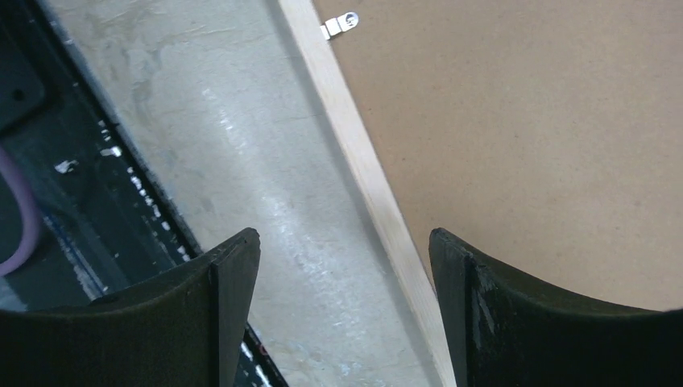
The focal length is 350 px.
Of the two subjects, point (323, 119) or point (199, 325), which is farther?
point (323, 119)

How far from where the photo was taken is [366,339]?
8.50 inches

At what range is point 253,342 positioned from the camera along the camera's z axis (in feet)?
0.727

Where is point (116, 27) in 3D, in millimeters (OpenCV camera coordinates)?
(-130, -96, 193)

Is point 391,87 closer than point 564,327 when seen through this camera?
No

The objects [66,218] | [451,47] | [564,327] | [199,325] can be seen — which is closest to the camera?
[564,327]

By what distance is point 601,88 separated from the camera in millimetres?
181

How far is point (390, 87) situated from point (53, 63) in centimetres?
19.0

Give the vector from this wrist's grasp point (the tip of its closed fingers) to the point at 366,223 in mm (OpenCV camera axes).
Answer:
(12, -1, 53)

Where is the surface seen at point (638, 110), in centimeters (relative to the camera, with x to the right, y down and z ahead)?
(15.3, -4.7, 18.2)

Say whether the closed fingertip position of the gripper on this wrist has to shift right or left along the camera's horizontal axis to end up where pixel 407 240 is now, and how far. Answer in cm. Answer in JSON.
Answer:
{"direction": "right", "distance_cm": 3.5}

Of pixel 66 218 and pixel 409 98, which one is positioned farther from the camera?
pixel 66 218

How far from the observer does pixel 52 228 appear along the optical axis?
21.0 centimetres

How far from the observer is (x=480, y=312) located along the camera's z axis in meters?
0.095

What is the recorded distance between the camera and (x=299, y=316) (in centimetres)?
21.6

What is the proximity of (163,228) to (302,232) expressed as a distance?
0.084 m

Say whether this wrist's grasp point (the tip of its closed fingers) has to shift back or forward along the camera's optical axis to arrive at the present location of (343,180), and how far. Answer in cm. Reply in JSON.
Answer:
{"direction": "forward", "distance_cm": 4.9}

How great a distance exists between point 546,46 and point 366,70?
9.4 centimetres

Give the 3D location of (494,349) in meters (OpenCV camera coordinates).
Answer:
(0.036, 0.037, 0.086)

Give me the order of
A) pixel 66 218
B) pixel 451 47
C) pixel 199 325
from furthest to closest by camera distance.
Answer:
pixel 66 218 → pixel 451 47 → pixel 199 325

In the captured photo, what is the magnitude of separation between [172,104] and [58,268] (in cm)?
12.6

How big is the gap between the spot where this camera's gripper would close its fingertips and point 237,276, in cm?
4.8

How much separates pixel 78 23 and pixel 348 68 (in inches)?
6.09

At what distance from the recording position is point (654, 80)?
17.8 centimetres

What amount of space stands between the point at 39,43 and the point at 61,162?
0.066 metres

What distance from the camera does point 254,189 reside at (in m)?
0.204

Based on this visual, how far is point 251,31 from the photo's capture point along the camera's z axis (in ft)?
0.618
